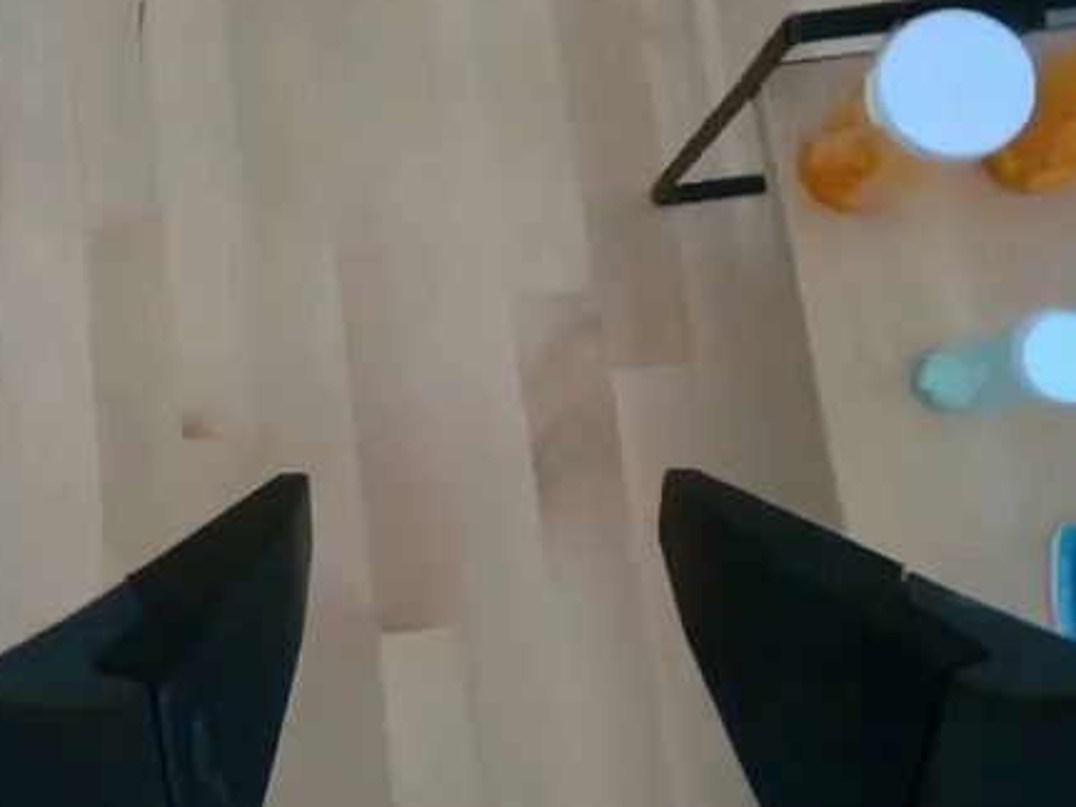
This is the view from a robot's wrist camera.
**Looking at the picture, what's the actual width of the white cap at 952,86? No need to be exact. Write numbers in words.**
four centimetres

